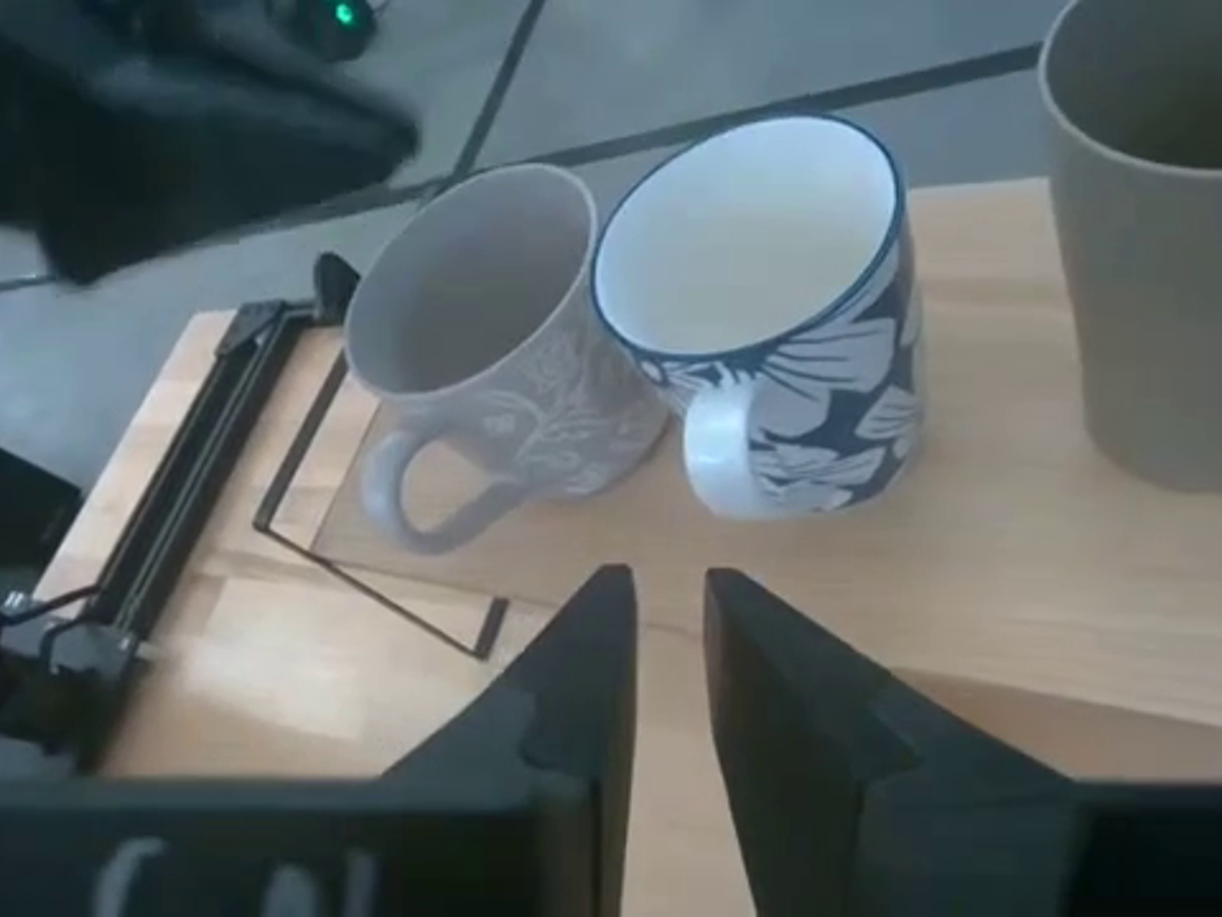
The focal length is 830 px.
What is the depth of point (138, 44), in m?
0.194
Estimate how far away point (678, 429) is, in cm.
32.7
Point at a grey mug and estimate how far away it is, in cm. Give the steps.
Location: (507, 301)
Edge pixels: (427, 206), (529, 500)
Apparent size = √((529 − 427)² + (500 − 206)²) = 311 px
Actual size ≈ 11.8 cm
Distance from the camera = focal length × actual size ÷ apparent size = 830 × 11.8 ÷ 311 = 31.5 cm
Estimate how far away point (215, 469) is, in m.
0.703
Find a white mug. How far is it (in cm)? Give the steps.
Location: (754, 278)
Edge pixels: (732, 130), (790, 516)
Apparent size = √((790 − 732)² + (516 − 130)²) = 390 px
Actual size ≈ 11.6 cm
Distance from the camera = focal length × actual size ÷ apparent size = 830 × 11.6 ÷ 390 = 24.7 cm
